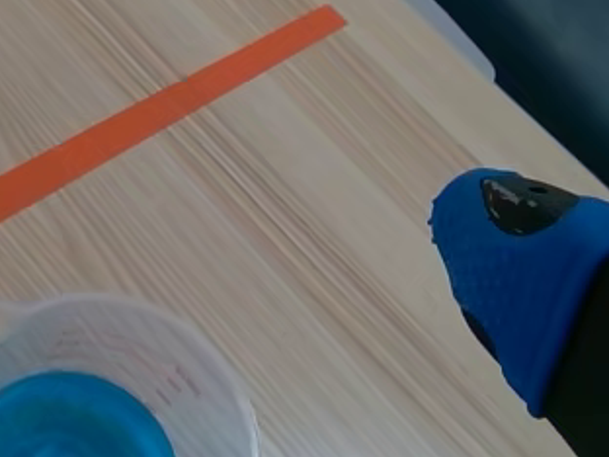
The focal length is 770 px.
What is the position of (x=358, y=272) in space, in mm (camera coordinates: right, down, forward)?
(26, 22, 395)

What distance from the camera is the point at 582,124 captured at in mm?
592

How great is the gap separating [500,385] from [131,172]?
21.1cm

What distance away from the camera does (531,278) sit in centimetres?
10.0

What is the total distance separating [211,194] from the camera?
0.38 meters

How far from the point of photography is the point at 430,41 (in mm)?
522

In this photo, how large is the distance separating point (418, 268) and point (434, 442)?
0.298 feet

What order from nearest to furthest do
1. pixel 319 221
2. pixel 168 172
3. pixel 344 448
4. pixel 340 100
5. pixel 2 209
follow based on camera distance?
pixel 2 209 < pixel 344 448 < pixel 168 172 < pixel 319 221 < pixel 340 100

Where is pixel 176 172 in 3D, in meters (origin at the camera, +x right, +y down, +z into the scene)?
(-0.064, -0.028, 0.375)

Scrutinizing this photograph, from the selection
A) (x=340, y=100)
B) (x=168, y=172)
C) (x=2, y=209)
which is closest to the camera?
(x=2, y=209)

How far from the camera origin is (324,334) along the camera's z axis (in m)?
0.37

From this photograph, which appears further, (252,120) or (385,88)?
(385,88)

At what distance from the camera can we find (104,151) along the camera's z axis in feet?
1.19

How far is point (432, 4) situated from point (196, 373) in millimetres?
490

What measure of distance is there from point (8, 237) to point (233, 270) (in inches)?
4.11

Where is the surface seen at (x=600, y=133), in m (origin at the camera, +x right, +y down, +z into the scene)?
(0.213, -0.070, 0.584)

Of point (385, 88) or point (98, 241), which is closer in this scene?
point (98, 241)

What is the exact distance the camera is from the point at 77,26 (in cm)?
39.3

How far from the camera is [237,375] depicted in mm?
336

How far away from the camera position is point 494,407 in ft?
1.29

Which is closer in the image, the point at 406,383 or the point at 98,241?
the point at 98,241

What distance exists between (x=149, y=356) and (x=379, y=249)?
185 millimetres

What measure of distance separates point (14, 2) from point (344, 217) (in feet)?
0.68
